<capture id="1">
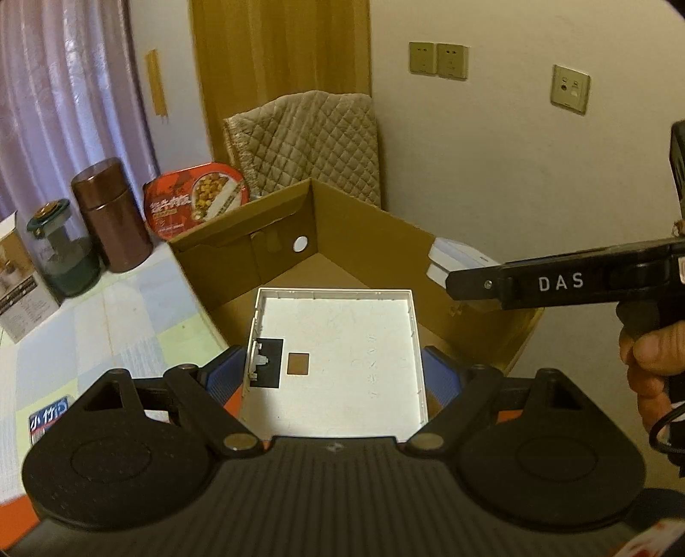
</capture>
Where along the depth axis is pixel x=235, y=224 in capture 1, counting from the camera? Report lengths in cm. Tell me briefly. Approximately 37.7 cm.
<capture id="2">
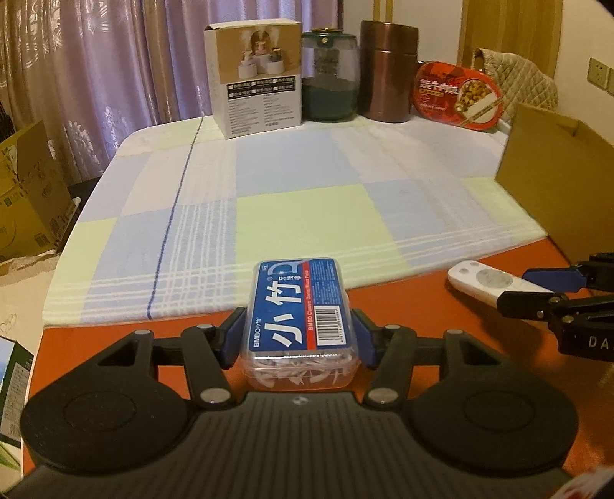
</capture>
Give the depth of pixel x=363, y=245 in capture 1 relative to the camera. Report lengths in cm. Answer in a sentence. Its depth is about 40.4 cm.
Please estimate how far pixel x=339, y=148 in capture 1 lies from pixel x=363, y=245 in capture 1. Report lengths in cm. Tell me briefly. ~46.2 cm
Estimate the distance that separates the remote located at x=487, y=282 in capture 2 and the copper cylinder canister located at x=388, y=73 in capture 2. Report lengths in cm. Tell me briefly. Somewhere around 41.0 cm.
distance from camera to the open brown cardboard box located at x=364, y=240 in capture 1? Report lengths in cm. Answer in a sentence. I'd say 39.7 cm.
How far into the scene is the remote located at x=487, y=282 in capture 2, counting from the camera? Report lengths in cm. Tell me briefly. Depth: 17.9 cm.
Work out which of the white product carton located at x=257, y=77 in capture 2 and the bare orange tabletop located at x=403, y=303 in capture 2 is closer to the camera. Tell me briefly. The bare orange tabletop, by the look of it.
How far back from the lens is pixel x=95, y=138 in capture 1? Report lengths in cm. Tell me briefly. Somewhere near 94.4 cm.
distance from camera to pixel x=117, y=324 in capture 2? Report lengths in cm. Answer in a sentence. The depth is 19.3 cm.
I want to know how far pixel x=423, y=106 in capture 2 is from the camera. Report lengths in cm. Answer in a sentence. It's 49.6 cm away.
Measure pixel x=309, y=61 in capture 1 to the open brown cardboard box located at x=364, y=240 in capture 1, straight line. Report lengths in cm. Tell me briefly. Approximately 55.0 cm.
